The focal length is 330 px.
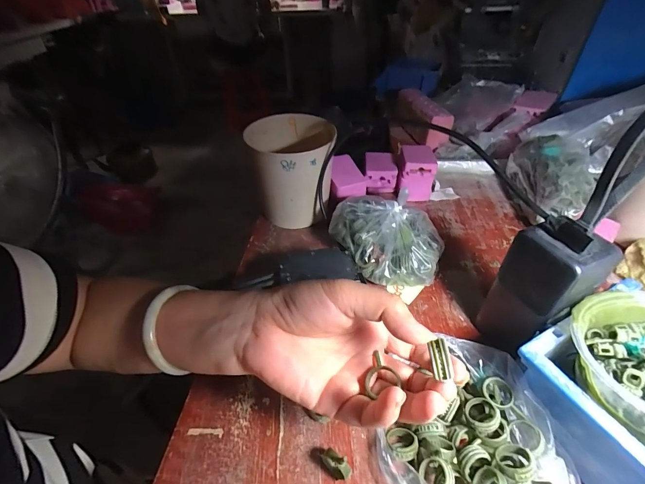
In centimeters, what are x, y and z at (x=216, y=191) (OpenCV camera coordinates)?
(-65.6, -31.4, 202.9)

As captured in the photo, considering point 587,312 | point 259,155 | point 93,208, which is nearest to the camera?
point 587,312

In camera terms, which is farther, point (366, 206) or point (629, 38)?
point (629, 38)

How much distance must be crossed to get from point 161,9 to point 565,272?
288.5 centimetres

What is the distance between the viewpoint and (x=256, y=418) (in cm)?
27.7

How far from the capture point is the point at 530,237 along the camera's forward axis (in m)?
0.249

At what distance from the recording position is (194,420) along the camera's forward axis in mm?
276

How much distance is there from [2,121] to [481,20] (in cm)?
168.4

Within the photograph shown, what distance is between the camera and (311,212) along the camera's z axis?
0.442 m

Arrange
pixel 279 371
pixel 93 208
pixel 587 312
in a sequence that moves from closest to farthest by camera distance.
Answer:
pixel 279 371 → pixel 587 312 → pixel 93 208

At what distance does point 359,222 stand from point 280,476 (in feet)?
0.826

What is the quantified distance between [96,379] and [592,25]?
3.751 feet

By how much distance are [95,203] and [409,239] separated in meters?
1.662

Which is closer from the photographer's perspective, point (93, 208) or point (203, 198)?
point (93, 208)

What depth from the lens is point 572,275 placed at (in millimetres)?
228

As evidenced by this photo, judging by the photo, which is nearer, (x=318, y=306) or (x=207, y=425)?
(x=318, y=306)

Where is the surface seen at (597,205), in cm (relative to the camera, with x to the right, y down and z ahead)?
(19.0, -2.5, 22.6)

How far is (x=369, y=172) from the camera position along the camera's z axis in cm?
48.3

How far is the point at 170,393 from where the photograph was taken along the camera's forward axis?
27.69 inches

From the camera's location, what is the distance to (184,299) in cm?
25.6

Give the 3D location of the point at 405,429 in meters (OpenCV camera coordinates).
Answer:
(0.066, 0.148, 0.259)

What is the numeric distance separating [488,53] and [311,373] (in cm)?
84.2

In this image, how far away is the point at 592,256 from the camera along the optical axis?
0.230 m
